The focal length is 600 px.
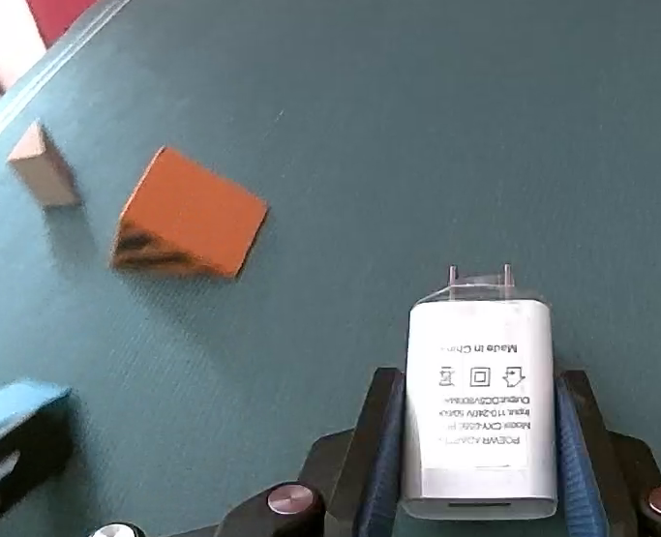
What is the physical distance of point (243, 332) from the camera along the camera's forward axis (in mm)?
164

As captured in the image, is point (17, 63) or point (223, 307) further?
point (17, 63)

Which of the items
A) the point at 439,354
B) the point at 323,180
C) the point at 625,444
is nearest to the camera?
the point at 625,444

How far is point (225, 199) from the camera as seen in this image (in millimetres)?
182

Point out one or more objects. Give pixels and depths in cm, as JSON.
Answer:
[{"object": "prism", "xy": [45, 165], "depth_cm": 21.7}, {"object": "wedge", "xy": [190, 219], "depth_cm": 17.4}, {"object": "white power adapter", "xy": [480, 407], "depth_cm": 10.3}]

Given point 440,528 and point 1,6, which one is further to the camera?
point 1,6

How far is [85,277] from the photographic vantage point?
203 mm

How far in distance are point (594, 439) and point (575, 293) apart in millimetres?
58

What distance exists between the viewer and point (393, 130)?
0.649 ft

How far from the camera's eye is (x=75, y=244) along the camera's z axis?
21.8 centimetres

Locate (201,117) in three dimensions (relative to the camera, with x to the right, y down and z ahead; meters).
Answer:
(-0.056, -0.062, 0.244)

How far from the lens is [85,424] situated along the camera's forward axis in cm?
16.3

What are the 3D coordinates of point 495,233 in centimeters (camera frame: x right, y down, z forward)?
(4.4, -0.9, 15.7)

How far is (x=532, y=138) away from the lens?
0.574 ft

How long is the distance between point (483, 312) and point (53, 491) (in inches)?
5.15

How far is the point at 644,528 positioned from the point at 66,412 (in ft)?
0.512

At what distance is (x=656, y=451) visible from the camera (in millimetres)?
107

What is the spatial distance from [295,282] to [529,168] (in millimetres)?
76
